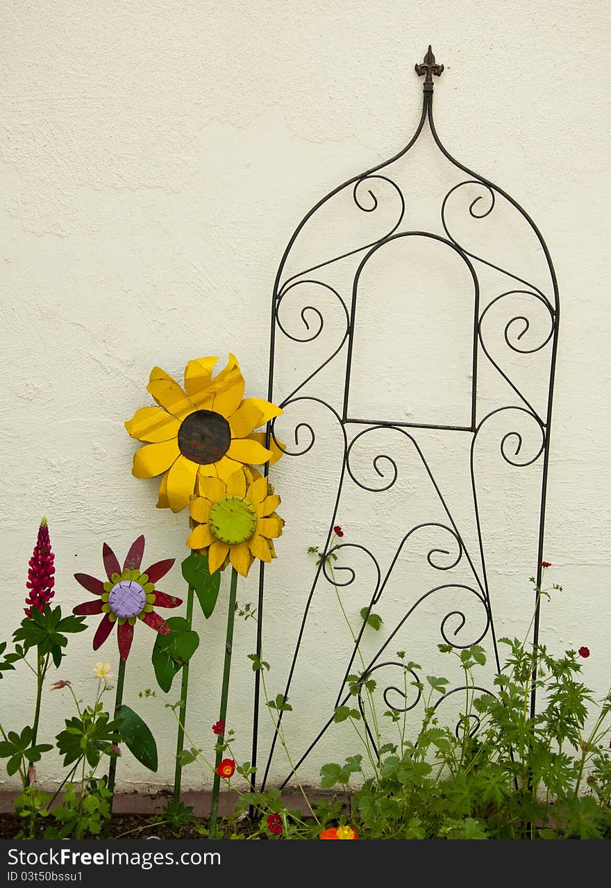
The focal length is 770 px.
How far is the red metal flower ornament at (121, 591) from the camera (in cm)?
151.2
